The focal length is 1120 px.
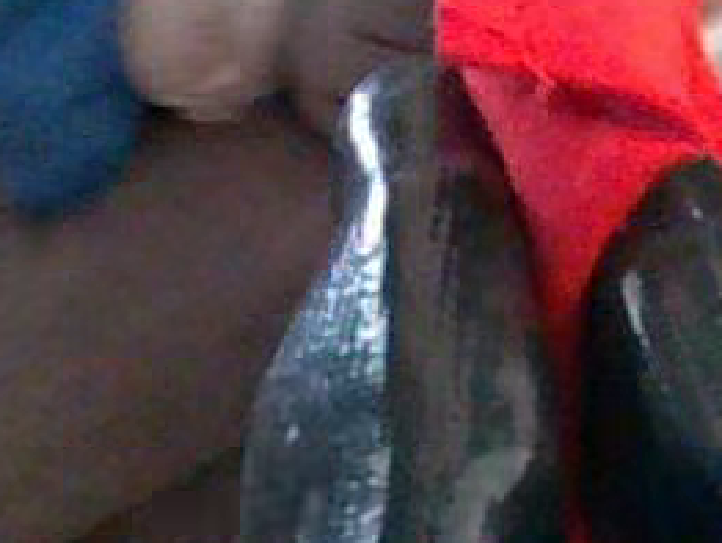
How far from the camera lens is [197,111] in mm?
997

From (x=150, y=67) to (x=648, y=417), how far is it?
941 mm

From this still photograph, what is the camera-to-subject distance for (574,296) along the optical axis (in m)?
0.07

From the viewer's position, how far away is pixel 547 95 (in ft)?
0.23

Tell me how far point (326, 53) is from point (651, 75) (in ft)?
2.64

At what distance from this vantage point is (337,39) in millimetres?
848

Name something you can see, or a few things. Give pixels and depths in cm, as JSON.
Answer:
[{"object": "red pillow", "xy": [635, 97], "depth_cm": 6.7}]

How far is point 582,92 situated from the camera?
0.224 ft

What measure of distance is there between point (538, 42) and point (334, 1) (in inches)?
31.91

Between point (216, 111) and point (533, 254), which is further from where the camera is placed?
point (216, 111)

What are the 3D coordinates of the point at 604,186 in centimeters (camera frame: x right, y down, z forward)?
(1.5, -0.5, 6.7)

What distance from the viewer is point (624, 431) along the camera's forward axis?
0.207 feet

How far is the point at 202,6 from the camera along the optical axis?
924mm

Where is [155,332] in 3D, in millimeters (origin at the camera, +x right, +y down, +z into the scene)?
(-169, 47, 941)

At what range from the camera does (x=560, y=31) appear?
0.234 ft
